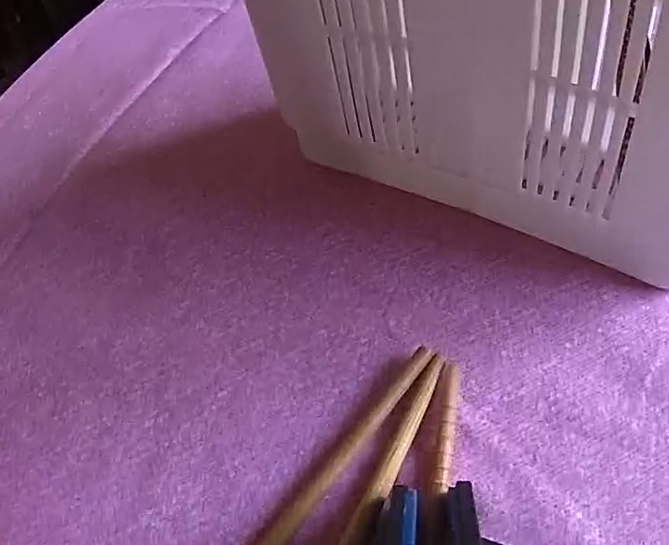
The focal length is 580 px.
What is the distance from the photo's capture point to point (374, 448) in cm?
13.3

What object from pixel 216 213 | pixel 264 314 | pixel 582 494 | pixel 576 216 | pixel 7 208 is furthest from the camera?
pixel 7 208

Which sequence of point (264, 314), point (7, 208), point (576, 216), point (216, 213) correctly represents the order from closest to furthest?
point (576, 216)
point (264, 314)
point (216, 213)
point (7, 208)

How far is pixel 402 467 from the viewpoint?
0.130 metres

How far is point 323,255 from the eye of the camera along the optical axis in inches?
6.71

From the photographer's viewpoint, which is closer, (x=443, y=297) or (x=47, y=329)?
(x=443, y=297)

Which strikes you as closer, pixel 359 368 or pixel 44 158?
pixel 359 368

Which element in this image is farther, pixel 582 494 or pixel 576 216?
pixel 576 216

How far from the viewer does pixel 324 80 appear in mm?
155

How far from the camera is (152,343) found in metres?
0.165

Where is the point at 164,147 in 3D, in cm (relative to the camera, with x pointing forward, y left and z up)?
(21.9, 6.8, 5.1)

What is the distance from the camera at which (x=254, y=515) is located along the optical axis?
12.9cm

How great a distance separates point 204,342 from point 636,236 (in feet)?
0.396

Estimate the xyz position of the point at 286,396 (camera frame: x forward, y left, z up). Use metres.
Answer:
(0.146, 0.013, -0.031)

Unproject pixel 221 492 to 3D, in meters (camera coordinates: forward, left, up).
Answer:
(0.134, 0.030, -0.053)

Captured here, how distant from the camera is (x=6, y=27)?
4.939 feet

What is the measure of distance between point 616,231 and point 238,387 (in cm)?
10.7

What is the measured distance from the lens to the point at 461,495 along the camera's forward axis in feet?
0.349

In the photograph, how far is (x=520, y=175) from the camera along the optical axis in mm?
141

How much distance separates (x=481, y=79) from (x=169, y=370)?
0.112 m

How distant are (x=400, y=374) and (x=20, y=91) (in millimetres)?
288

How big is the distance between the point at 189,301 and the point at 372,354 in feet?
0.196

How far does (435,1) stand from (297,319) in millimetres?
90
